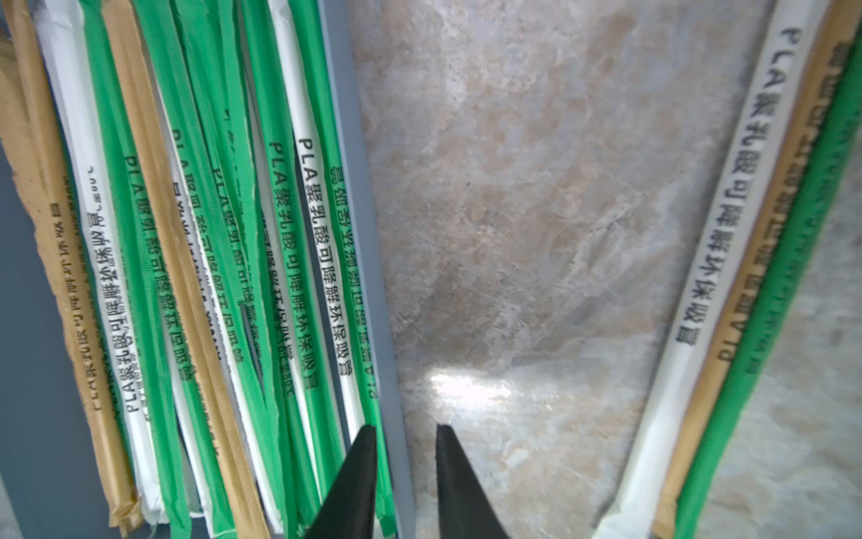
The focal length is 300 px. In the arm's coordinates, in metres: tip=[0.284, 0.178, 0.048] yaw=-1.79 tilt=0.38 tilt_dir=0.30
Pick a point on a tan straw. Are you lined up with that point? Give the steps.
Tan straw: at (771, 224)
Going straight down, the gripper lands at: (436, 384)
Gap right in the picture ≈ 0.104 m
Gap up in the picture ≈ 0.064 m
Picture right, in the arm's axes = (cos(yaw), sin(yaw)) = (cos(-1.79), sin(-1.79)) = (-0.217, -0.976)
Picture up, in the arm's axes = (-sin(yaw), cos(yaw)) = (0.976, -0.217)
Move = gap right * picture right + gap up * picture up = 0.104 * (-0.217, -0.976) + 0.064 * (0.976, -0.217) = (0.040, -0.115) m
Goal = tip + move = (0.284, 0.178) + (0.040, -0.115) = (0.324, 0.063) m
Length of the move = sqrt(0.040^2 + (-0.115)^2) = 0.122 m
Lined up (within 0.02 m)? 0.122 >= 0.02, so no
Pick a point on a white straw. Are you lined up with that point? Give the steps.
White straw: at (727, 232)
Going straight down, the gripper lands at: (436, 384)
Gap right in the picture ≈ 0.093 m
Gap up in the picture ≈ 0.062 m
Picture right, in the arm's axes = (cos(yaw), sin(yaw)) = (cos(-1.79), sin(-1.79)) = (-0.217, -0.976)
Picture up, in the arm's axes = (-sin(yaw), cos(yaw)) = (0.976, -0.217)
Move = gap right * picture right + gap up * picture up = 0.093 * (-0.217, -0.976) + 0.062 * (0.976, -0.217) = (0.040, -0.104) m
Goal = tip + move = (0.284, 0.178) + (0.040, -0.104) = (0.324, 0.074) m
Length of the move = sqrt(0.040^2 + (-0.104)^2) = 0.111 m
Lined up (within 0.02 m)? 0.111 >= 0.02, so no
